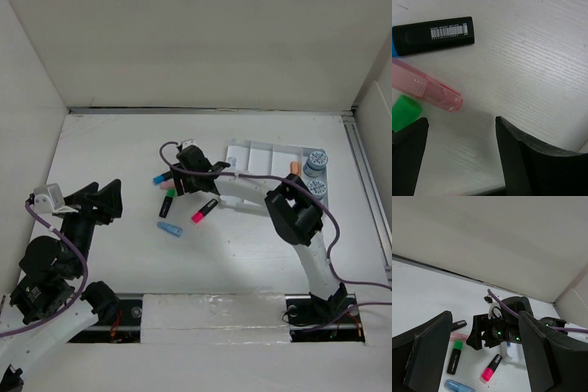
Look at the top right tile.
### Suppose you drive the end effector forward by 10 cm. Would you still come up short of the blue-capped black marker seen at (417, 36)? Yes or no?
No.

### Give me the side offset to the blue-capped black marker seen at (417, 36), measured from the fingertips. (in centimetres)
3.8 to the left

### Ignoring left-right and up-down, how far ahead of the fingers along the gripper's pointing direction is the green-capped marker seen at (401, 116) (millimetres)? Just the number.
6

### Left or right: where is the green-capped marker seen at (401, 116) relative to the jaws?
left

